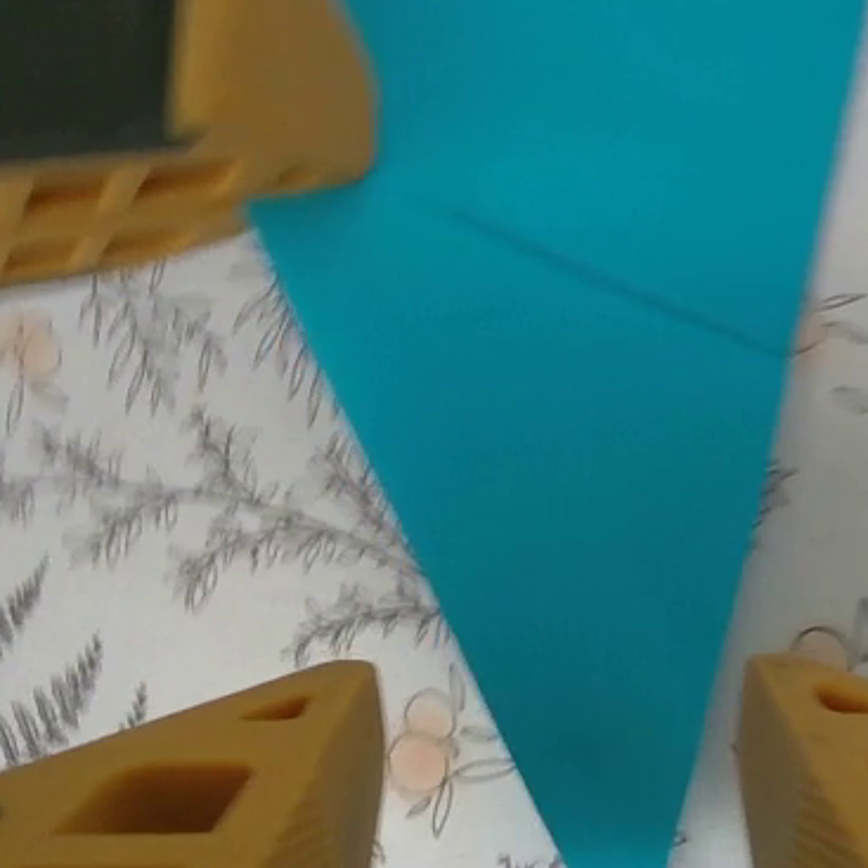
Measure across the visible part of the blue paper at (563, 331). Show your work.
Actual span ≈ 8.9 cm
Edges: (280, 270), (782, 378)
Span in the image = sqrt((782 - 280)^2 + (378 - 270)^2) = 513 px
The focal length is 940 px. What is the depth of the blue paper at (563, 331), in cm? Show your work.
Depth = focal length * actual span / span in the image = 940 * 8.9 / 513 = 16.3 cm
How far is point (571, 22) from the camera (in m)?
0.170
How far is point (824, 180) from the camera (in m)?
0.160
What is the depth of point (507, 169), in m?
0.165
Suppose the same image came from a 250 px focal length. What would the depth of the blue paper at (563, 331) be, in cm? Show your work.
Depth = focal length * actual span / span in the image = 250 * 8.9 / 513 = 4.3 cm
